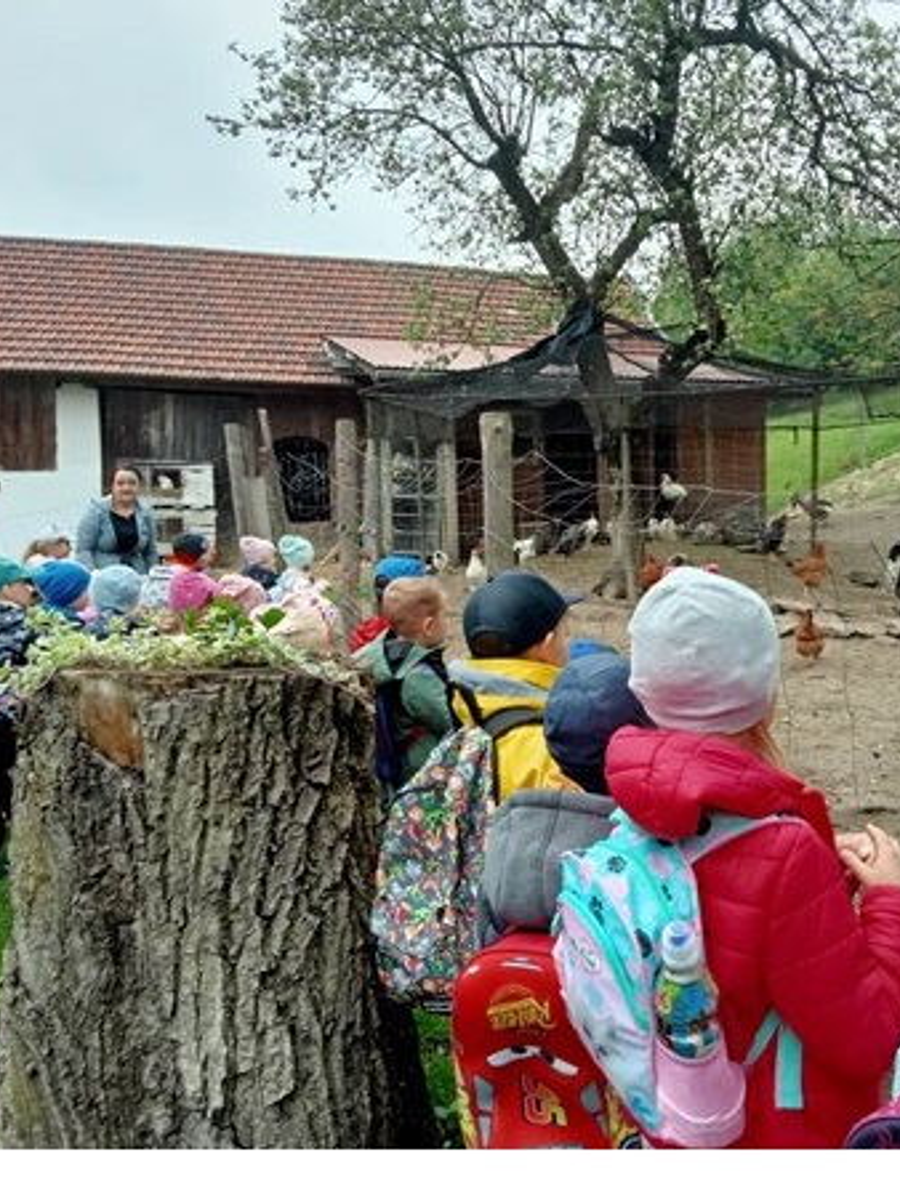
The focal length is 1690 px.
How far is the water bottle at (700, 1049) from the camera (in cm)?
164.7
